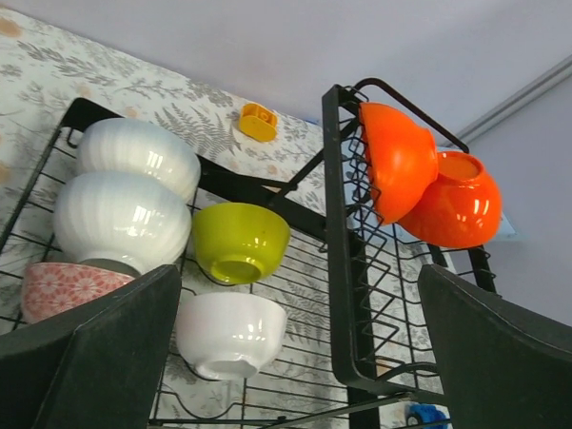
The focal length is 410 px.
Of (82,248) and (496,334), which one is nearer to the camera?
(496,334)

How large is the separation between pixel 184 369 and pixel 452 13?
2.111ft

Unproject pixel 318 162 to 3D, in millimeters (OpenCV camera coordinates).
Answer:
(38, -60, 467)

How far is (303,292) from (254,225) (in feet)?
0.614

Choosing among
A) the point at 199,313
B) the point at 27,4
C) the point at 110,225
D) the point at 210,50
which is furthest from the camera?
the point at 210,50

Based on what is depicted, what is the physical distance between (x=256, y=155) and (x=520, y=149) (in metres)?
0.596

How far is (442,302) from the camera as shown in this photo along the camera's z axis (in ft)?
0.399

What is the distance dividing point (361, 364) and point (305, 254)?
38.0 cm

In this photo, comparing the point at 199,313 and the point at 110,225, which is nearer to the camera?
the point at 110,225

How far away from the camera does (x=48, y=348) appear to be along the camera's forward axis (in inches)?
2.94

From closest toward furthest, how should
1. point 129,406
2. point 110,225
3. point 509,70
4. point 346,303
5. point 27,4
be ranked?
1. point 129,406
2. point 346,303
3. point 110,225
4. point 27,4
5. point 509,70

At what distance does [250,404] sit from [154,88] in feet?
1.441

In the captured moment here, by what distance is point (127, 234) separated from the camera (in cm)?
33.9

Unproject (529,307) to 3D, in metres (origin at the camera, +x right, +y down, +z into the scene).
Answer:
(0.500, 0.191, 0.806)

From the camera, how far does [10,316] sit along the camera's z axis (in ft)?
1.179

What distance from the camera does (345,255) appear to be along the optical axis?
268 millimetres

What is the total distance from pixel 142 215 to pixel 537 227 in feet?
2.610

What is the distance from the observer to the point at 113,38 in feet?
1.880

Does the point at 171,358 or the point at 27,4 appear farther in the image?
the point at 27,4

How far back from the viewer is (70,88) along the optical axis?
50.7 cm

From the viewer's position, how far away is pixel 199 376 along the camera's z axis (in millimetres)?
410

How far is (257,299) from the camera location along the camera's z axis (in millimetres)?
380

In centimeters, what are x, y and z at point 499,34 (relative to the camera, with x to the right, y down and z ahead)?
(37.5, -31.6, 69.5)
